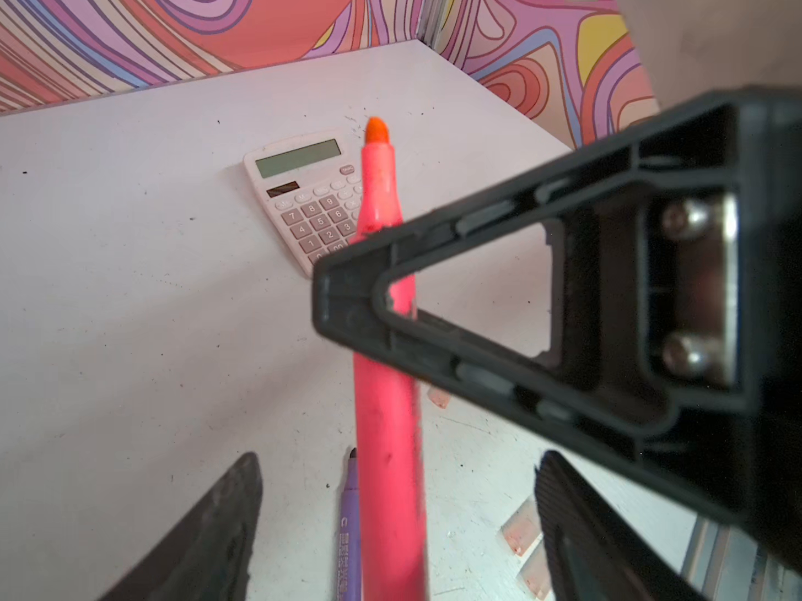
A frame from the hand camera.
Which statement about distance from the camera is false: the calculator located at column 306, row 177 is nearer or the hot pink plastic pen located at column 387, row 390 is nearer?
the calculator is nearer
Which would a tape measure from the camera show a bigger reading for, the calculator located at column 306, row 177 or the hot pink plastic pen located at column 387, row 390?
the calculator
